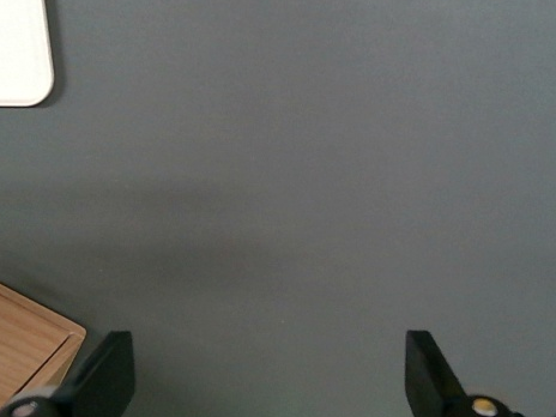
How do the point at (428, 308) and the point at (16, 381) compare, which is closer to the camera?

the point at (16, 381)

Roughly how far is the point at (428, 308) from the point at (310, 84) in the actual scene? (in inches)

11.9 inches

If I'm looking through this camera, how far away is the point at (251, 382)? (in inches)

23.9 inches

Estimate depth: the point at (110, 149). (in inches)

20.4 inches

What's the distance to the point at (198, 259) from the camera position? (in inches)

21.9 inches

